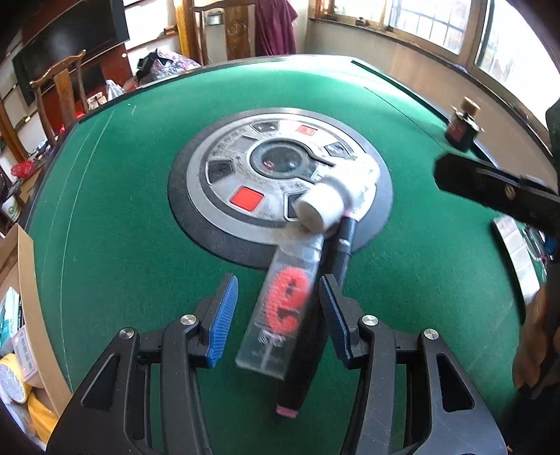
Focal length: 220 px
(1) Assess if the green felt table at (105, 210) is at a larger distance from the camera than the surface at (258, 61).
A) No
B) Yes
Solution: A)
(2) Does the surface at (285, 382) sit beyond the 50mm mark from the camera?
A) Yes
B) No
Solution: A)
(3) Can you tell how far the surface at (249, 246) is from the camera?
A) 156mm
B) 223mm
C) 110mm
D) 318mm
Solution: A)
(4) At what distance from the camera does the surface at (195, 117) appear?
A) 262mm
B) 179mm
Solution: A)
